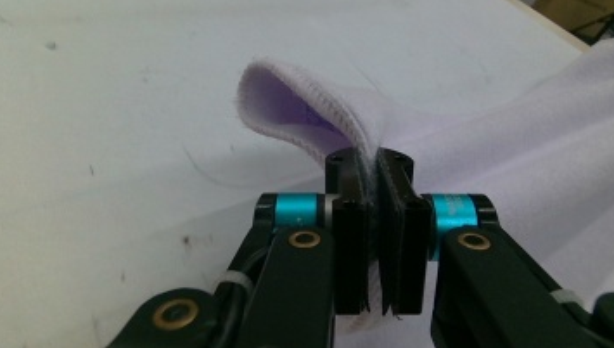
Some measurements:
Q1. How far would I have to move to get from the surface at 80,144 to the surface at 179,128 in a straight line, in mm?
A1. about 46 millimeters

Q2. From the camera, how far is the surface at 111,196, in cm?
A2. about 17.2 centimeters

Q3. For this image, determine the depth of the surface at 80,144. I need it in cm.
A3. about 18.6 centimeters

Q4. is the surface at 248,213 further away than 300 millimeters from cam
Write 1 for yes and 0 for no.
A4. 0

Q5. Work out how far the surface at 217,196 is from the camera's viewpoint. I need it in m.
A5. about 0.183 meters

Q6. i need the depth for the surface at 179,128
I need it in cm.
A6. about 20.6 centimeters

